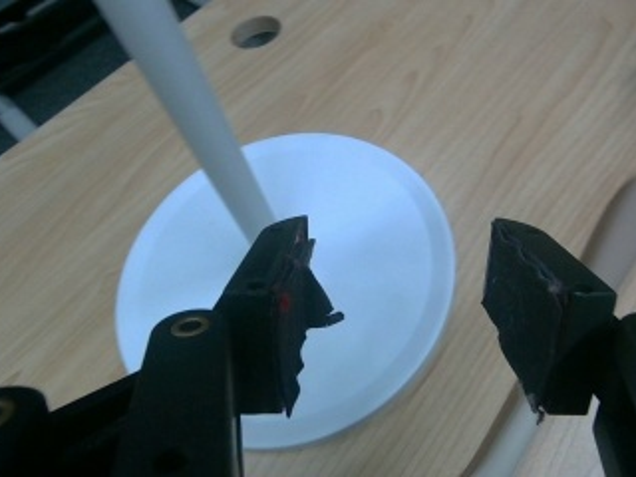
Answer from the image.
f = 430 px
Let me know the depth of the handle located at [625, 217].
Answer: 9.4 inches
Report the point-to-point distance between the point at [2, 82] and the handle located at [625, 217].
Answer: 69.4 inches
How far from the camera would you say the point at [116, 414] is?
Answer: 2.7 inches
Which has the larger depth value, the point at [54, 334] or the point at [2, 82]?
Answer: The point at [2, 82]
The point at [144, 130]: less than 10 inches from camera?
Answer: No
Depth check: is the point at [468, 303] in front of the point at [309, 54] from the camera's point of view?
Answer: Yes
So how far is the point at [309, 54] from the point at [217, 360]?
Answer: 14.4 inches
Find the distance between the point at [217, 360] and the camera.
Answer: 2.6 inches
